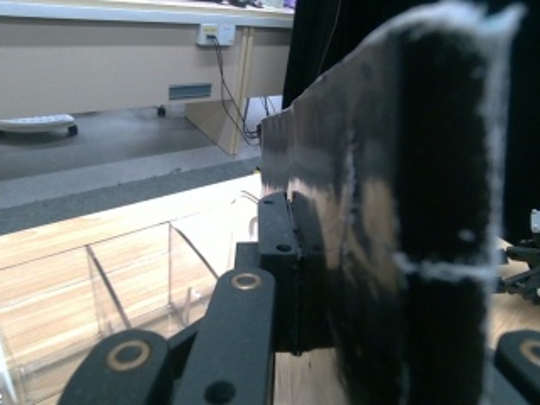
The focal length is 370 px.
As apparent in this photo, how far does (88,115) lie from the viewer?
2.135 m

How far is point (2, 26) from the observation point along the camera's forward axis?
114.0 cm

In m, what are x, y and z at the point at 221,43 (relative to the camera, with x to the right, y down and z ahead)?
(-0.216, -0.714, 1.630)

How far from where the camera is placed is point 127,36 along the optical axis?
4.547ft

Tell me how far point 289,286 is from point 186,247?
0.276 m

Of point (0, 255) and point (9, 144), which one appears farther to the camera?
point (9, 144)

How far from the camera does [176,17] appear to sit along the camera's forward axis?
4.722 ft

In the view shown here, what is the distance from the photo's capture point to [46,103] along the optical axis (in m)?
1.343

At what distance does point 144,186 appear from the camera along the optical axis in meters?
1.639

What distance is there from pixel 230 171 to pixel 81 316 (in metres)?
1.529

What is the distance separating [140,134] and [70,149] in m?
0.396

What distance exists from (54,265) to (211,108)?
1851 mm

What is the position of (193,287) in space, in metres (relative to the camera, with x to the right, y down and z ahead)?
(-0.077, 0.085, 0.363)

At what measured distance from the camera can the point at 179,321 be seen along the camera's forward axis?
1.344 ft

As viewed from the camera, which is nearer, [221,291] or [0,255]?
[221,291]

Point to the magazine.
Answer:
(407, 210)

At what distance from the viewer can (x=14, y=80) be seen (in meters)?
1.238

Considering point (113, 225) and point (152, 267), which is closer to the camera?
point (152, 267)
